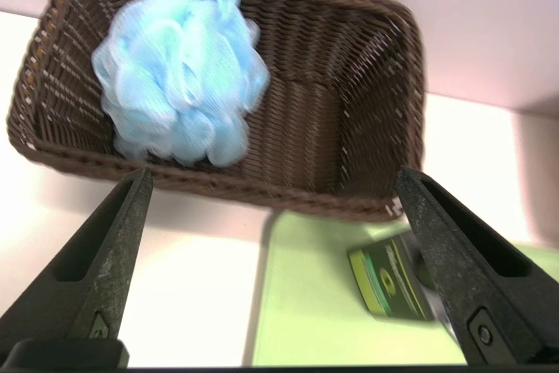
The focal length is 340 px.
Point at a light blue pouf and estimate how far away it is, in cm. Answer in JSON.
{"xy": [181, 83], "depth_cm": 22.9}
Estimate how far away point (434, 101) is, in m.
0.384
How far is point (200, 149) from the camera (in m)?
0.283
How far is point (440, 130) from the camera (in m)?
0.372
